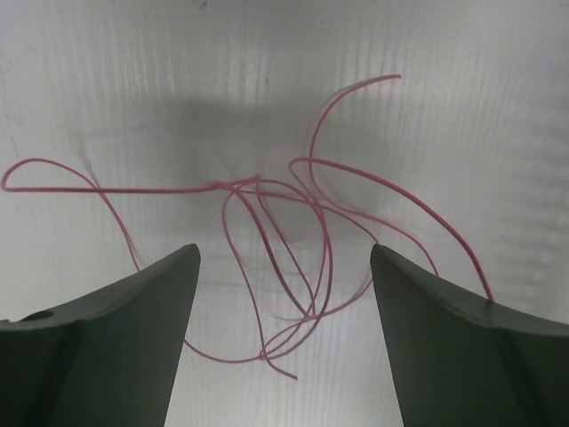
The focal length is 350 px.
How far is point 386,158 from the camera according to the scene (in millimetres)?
152

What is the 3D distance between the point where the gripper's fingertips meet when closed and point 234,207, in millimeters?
35

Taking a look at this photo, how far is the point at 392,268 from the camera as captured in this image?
0.12m

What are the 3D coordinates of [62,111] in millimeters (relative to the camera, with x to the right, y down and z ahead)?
(-96, -46, 148)

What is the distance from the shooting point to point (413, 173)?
0.15 m

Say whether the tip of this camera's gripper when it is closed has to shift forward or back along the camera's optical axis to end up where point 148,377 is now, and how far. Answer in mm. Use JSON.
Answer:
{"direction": "back", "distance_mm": 52}

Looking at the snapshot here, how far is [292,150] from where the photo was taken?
152 millimetres

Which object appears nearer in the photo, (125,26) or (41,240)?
(125,26)

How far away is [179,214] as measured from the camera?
0.17 m

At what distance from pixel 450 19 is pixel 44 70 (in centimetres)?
16.3

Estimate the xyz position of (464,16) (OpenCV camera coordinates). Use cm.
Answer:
(6.8, -7.6, 13.0)

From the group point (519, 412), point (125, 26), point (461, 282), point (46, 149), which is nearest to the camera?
point (519, 412)

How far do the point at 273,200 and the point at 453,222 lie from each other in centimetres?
8.6

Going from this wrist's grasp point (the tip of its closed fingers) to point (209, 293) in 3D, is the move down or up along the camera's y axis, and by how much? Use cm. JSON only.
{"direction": "down", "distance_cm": 2.2}

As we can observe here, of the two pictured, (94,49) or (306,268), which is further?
(306,268)

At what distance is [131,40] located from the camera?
13.6 cm

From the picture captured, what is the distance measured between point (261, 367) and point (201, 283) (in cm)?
6.6

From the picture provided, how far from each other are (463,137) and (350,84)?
0.177 ft

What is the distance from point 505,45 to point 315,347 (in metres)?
0.17

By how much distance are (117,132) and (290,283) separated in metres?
0.11

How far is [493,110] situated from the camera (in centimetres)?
14.3

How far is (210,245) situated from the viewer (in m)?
0.17

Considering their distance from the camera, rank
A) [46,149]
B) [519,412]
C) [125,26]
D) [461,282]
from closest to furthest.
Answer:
1. [519,412]
2. [125,26]
3. [46,149]
4. [461,282]

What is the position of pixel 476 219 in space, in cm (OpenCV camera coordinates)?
(9.0, 0.1, 16.2)

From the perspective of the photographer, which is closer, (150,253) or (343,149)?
(343,149)

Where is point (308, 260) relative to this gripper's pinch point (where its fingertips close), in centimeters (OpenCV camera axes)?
(1.3, 0.3, 2.4)

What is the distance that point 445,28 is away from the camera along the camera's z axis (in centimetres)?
13.1
